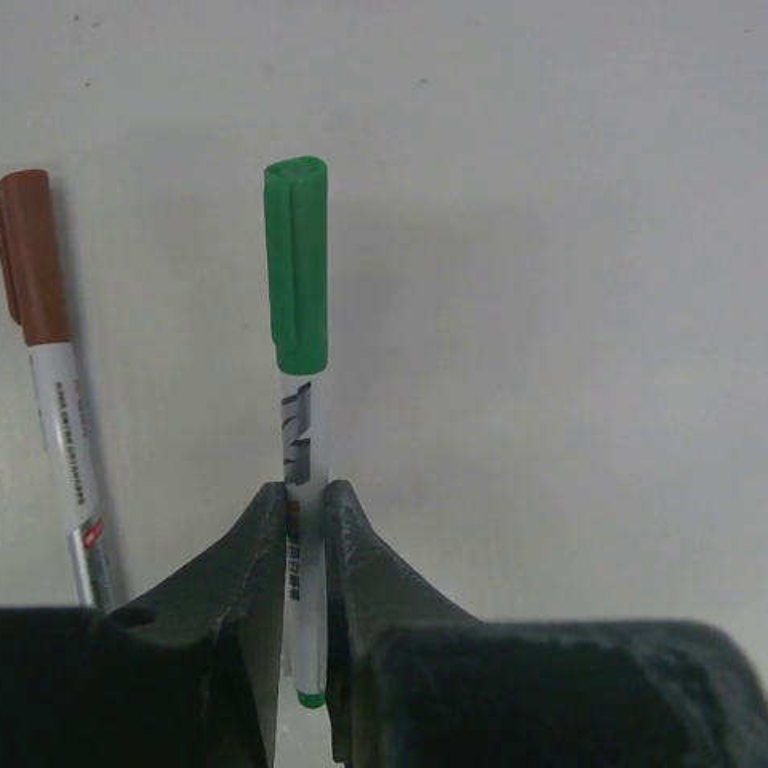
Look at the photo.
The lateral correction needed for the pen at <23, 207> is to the left.
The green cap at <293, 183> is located 2.8 inches from the end effector's fingertips.
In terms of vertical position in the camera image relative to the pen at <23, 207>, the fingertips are further down.
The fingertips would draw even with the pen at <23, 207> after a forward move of 1.9 inches.
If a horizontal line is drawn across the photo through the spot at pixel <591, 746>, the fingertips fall above it.
